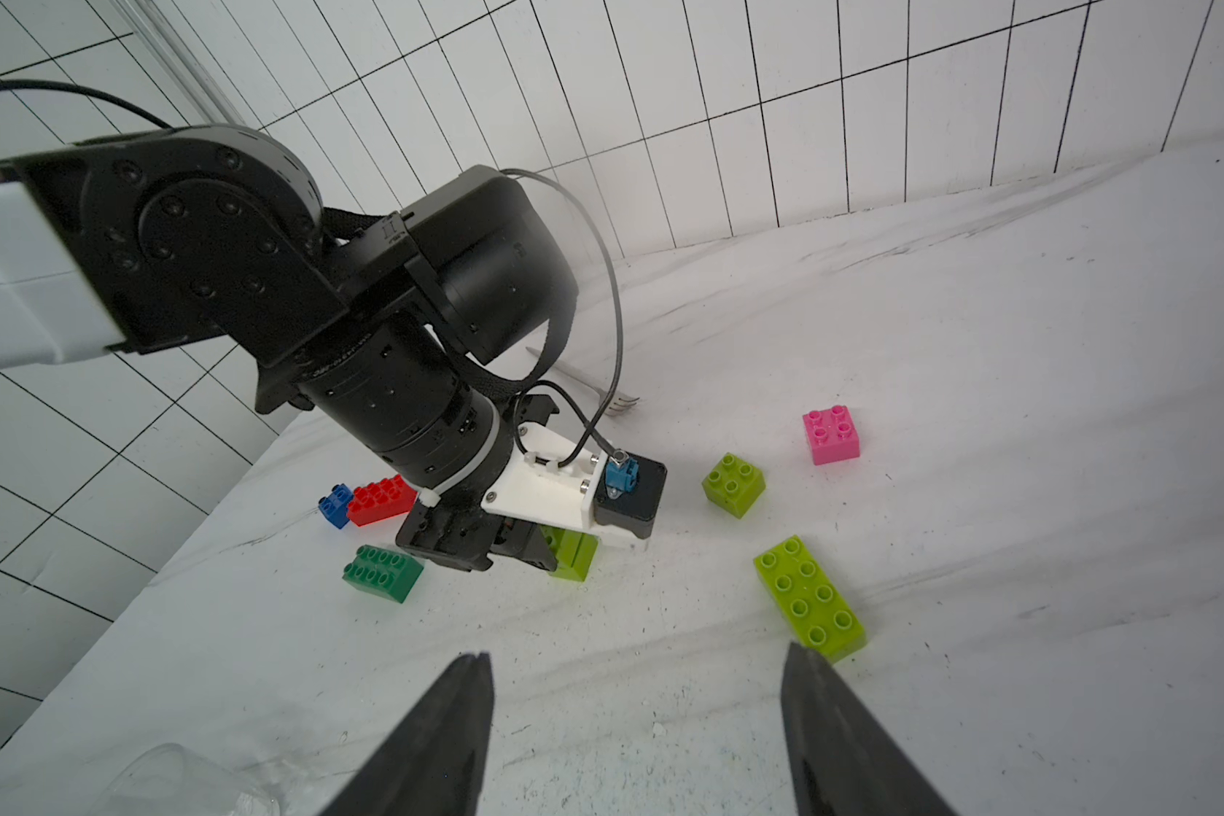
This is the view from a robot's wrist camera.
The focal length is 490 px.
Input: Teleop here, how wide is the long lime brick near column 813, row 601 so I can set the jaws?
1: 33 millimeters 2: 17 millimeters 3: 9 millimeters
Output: 1
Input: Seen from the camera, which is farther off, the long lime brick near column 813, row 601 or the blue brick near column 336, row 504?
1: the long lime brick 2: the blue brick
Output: 2
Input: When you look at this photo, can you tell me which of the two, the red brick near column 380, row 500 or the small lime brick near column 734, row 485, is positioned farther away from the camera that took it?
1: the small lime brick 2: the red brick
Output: 2
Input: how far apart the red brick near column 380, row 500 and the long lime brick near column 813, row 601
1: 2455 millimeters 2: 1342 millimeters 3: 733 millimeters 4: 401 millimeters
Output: 4
